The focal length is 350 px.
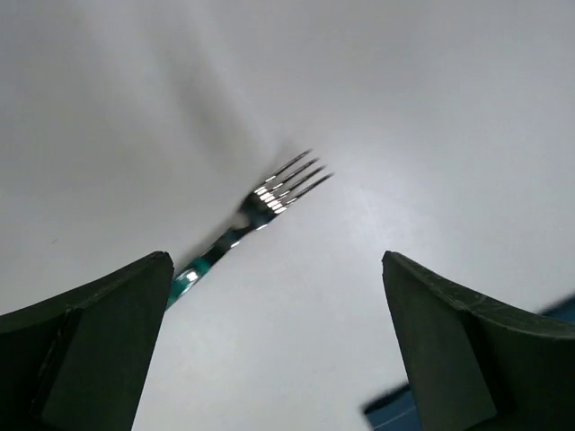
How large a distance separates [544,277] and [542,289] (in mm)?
11

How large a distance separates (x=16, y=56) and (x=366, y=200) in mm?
228

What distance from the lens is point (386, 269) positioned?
0.147 meters

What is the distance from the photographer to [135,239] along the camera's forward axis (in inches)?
9.13

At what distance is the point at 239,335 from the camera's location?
25.9 centimetres

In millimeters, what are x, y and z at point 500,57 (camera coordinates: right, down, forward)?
(141, -109, 233)

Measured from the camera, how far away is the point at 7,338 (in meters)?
0.064

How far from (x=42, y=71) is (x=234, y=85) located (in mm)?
109

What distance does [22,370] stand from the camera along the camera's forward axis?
0.222 feet

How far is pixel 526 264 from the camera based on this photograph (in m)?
0.275

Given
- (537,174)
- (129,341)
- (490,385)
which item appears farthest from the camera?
(537,174)

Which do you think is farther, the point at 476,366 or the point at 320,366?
the point at 320,366

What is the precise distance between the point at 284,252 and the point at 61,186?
149 millimetres

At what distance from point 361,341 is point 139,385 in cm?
19.3

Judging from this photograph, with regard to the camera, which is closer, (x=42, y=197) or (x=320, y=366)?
(x=42, y=197)

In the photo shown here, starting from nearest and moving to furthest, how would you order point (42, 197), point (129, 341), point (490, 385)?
point (490, 385), point (129, 341), point (42, 197)

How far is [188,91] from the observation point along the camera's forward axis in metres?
0.214

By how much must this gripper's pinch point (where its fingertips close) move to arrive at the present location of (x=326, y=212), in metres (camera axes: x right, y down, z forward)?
(0.031, -0.022, 0.095)

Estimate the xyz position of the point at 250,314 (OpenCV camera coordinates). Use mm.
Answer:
(-29, 69, 256)

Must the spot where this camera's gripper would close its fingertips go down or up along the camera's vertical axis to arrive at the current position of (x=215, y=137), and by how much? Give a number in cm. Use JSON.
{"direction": "up", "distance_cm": 6.9}

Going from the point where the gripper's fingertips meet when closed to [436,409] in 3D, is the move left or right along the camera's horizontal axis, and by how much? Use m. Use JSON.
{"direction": "right", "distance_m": 0.047}

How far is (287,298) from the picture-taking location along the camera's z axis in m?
0.257

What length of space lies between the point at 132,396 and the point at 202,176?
0.470 ft

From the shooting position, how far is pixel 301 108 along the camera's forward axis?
0.225m

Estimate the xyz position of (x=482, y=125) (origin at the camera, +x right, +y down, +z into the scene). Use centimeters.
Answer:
(13.4, -6.6, 24.3)

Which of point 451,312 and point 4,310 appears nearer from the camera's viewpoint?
point 451,312

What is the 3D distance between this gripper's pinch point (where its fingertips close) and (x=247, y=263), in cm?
10.1
